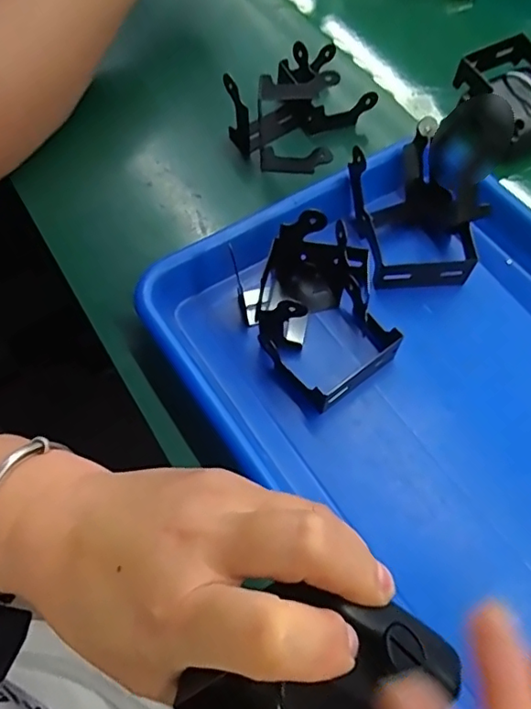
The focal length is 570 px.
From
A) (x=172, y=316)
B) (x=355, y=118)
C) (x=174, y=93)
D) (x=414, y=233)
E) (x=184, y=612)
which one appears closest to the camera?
(x=184, y=612)

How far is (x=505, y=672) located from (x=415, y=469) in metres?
0.151

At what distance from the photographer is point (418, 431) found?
0.321 m

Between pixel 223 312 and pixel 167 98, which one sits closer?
pixel 223 312

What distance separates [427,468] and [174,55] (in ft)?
1.356

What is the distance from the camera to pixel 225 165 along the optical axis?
425 mm

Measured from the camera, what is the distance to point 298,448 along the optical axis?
316 millimetres

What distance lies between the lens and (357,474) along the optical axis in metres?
0.308

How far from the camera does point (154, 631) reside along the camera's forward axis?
17.0 centimetres

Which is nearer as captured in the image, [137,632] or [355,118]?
[137,632]

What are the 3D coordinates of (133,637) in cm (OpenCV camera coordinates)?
(-4.1, 8.8, 17.7)

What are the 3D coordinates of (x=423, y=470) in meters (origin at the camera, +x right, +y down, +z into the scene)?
(0.085, 0.062, 0.305)

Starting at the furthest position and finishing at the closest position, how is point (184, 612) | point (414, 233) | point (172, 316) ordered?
1. point (414, 233)
2. point (172, 316)
3. point (184, 612)

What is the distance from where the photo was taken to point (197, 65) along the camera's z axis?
48.9 cm

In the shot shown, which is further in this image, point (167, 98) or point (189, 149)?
point (167, 98)

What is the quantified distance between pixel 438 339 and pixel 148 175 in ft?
0.756

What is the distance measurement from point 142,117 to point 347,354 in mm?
286

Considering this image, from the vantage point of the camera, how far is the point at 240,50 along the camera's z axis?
0.491 m

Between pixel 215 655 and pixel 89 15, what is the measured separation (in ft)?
1.357

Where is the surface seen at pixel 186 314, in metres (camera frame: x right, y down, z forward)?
(-0.049, -0.025, 0.354)

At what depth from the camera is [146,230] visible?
0.384 m

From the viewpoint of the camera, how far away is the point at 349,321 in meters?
0.351

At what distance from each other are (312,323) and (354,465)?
0.295ft
